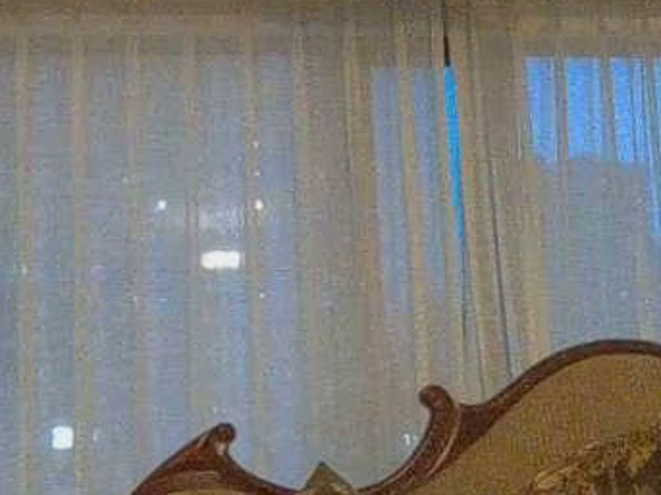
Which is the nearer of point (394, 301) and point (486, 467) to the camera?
point (486, 467)

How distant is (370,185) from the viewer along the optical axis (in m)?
2.763

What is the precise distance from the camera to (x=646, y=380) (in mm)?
2072

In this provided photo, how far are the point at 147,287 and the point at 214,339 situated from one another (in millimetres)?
294

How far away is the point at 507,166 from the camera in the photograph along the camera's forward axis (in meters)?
2.897

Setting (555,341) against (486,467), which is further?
(555,341)

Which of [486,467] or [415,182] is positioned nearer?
[486,467]

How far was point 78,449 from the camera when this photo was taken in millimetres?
2434

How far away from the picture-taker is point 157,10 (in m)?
2.746

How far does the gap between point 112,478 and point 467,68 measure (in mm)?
1948

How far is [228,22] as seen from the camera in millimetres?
2781

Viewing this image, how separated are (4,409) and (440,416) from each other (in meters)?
1.433

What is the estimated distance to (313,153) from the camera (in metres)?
2.761

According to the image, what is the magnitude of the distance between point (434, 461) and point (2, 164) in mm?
1733

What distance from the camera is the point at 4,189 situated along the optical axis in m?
2.547

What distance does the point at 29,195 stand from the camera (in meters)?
2.561

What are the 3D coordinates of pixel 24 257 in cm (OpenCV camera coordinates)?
(-104.2, 2.9, 252.0)

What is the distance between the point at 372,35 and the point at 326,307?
1000 mm

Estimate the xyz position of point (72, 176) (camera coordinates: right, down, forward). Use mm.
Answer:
(-891, -247, 2600)

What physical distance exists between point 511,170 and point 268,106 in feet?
3.005

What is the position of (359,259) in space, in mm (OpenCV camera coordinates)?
(99, 44, 2731)
